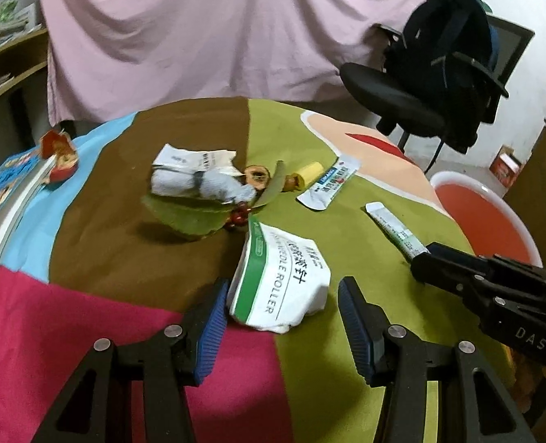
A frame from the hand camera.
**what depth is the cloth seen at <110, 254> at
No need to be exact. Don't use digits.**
Thirteen centimetres.

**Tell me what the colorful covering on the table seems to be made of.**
It seems to be made of fabric.

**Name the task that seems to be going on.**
Picking up or sorting small items on a table

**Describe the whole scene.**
A table with a multicolored covering holds a small pile of assorted items, with a white and green rounded object in front of it and black gripper parts at the lower edges. Behind the table are a pinkish hanging cloth, a black chair with a dark bag on it, and a reddish bin with a white rim.

